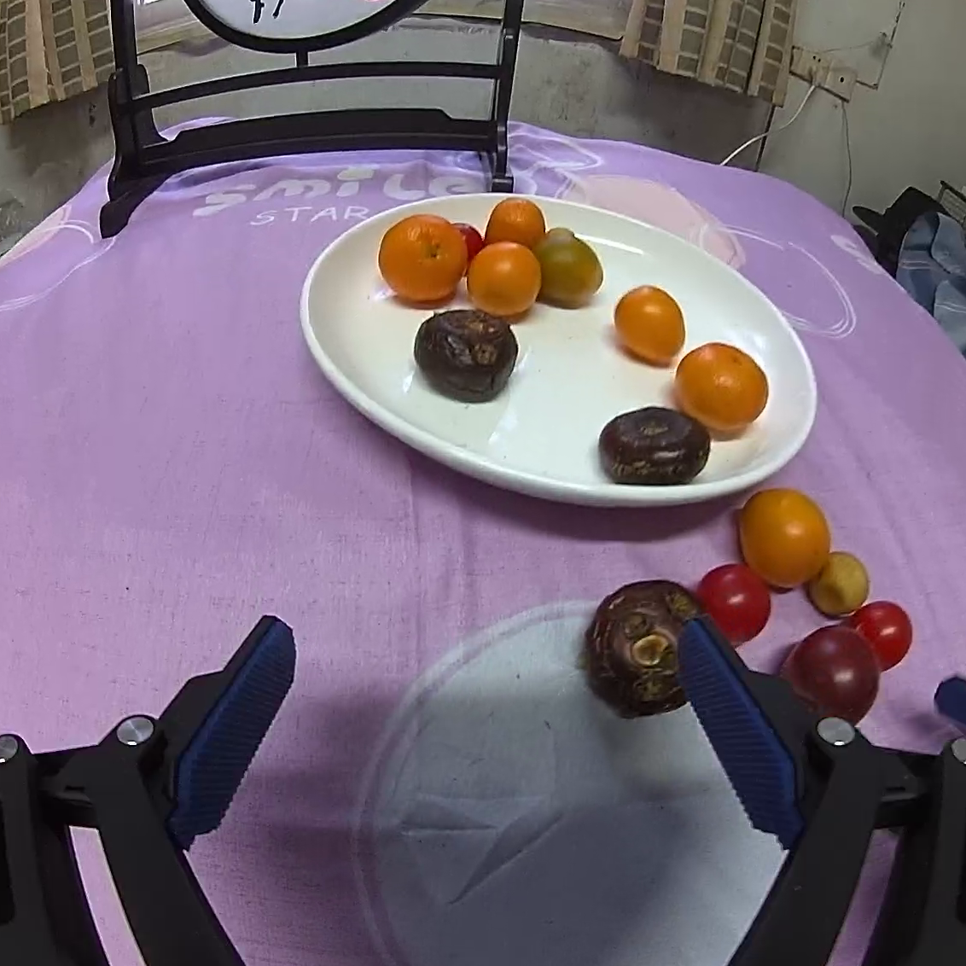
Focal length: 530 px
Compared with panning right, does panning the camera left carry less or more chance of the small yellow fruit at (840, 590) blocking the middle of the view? Less.
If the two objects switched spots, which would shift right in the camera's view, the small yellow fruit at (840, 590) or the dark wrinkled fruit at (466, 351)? The dark wrinkled fruit.
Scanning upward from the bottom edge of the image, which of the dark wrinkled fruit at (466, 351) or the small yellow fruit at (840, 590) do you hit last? The dark wrinkled fruit.
